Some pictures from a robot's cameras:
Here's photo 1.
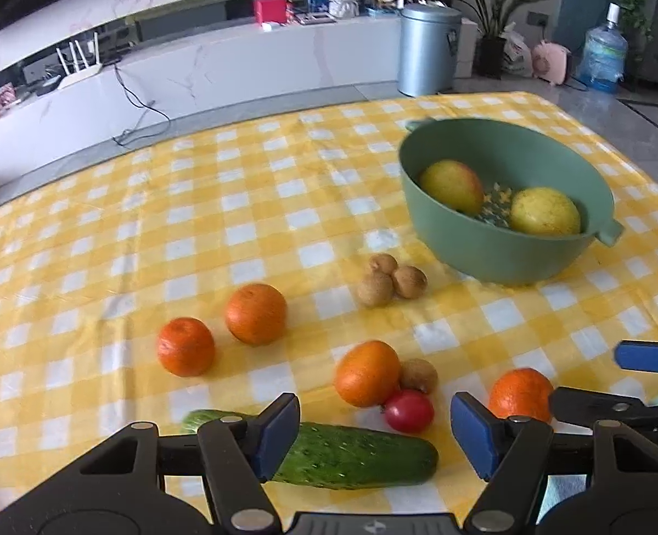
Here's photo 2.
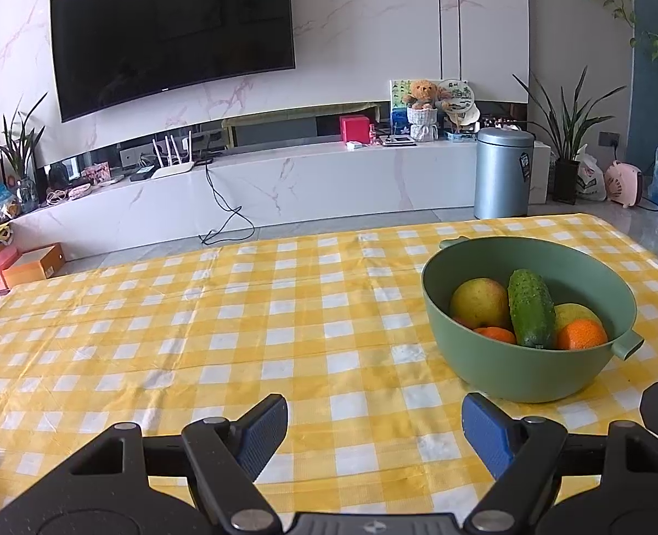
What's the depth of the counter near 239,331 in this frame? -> About 44.5 cm
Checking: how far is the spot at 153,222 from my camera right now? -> About 180.0 cm
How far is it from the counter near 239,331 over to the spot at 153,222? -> About 156.6 cm
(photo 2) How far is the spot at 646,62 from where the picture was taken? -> About 171.2 cm
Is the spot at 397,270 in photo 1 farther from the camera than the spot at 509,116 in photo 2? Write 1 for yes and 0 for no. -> 0
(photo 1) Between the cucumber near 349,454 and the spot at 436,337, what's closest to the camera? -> The cucumber near 349,454
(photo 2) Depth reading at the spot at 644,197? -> About 196.1 cm
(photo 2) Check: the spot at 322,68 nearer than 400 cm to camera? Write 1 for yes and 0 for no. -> 1
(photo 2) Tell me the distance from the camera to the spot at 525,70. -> About 181.3 cm
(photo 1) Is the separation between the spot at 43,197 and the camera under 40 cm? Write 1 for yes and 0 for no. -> 0
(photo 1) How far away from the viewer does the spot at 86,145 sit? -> About 152.2 cm
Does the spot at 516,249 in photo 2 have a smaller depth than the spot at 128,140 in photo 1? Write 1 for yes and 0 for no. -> 1
